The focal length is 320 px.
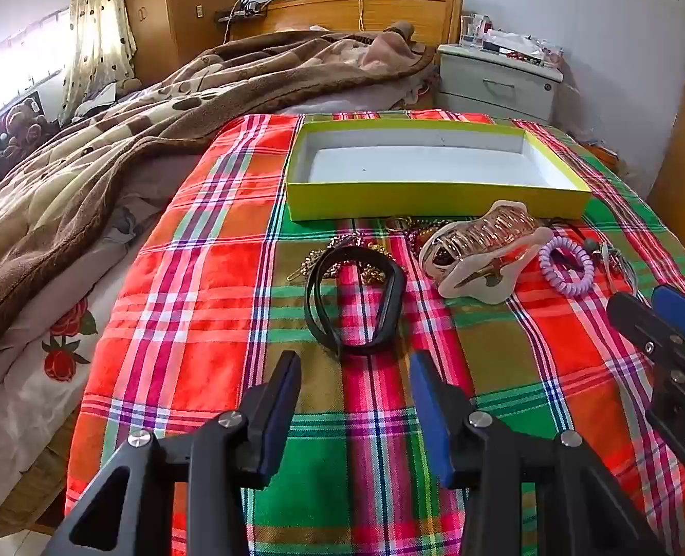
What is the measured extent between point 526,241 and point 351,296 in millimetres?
110

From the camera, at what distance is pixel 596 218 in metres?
0.243

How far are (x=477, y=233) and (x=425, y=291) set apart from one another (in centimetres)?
4.9

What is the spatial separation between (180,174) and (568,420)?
1.828ft

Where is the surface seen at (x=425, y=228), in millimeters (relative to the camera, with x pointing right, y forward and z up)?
(63, 235, 38)

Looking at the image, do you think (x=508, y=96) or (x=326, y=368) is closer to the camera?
(x=326, y=368)

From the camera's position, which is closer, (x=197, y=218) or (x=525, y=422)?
(x=525, y=422)

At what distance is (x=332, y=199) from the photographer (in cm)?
23.2

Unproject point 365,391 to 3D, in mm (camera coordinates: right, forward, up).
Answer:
(11, 150, -57)

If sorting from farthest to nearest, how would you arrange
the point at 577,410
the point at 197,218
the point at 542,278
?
the point at 197,218 > the point at 542,278 > the point at 577,410

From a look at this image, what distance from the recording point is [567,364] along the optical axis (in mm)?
145

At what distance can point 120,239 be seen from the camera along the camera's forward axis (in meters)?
0.380

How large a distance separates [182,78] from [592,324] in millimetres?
1411

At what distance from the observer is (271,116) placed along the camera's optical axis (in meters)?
0.415

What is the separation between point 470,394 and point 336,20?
5.549ft

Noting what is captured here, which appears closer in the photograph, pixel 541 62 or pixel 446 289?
pixel 446 289

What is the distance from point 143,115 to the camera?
2.143 ft

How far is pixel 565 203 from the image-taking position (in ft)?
0.755

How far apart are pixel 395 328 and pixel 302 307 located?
0.059m

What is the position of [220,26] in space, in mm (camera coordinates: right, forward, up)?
(-784, 1406, 1574)

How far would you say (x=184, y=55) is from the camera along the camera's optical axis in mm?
1367

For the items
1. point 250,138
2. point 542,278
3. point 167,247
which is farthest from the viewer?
point 250,138

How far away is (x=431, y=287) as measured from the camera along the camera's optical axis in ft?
0.632
